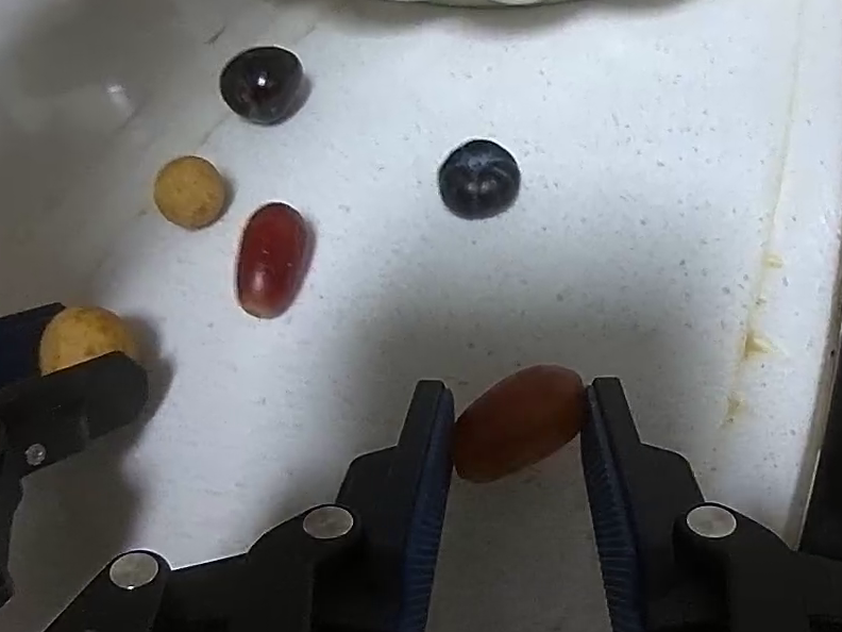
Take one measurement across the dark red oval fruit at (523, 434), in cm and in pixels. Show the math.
True size ≈ 1.7 cm
Endpoints: (498, 382), (537, 463)
Apparent size = √((537 − 498)² + (463 − 382)²) = 90 px
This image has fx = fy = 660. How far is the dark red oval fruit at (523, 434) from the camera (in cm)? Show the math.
Depth = focal length × true size / apparent size = 660 × 1.7 / 90 = 12.5 cm
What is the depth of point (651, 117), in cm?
19.5
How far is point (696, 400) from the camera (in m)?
0.137
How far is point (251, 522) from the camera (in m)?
0.127
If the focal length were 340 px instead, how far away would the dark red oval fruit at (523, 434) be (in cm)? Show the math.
Depth = focal length × true size / apparent size = 340 × 1.7 / 90 = 6.4 cm
